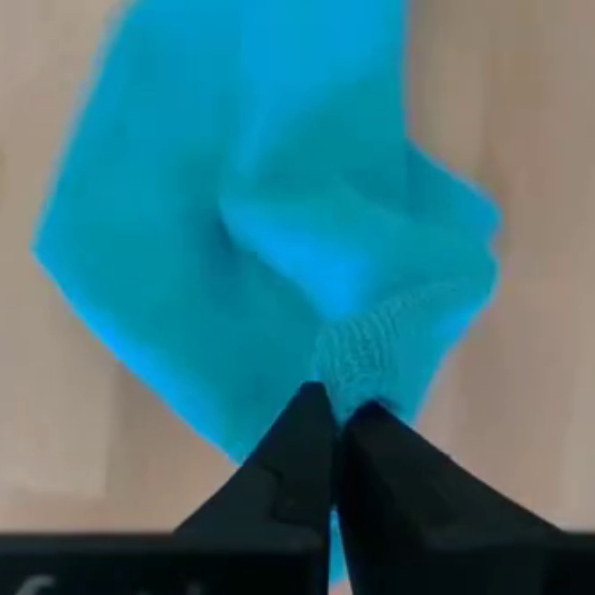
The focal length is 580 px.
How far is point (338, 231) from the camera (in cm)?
20.2
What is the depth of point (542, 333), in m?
0.236
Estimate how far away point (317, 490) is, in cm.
6.6
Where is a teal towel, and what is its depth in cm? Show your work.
Pixel: (263, 252)
Edge pixels: (41, 228), (497, 228)
Size in the image = 497 - 41 = 456 px
Actual size ≈ 18.5 cm
Depth = focal length · actual size / size in the image = 580 · 18.5 / 456 = 23.5 cm
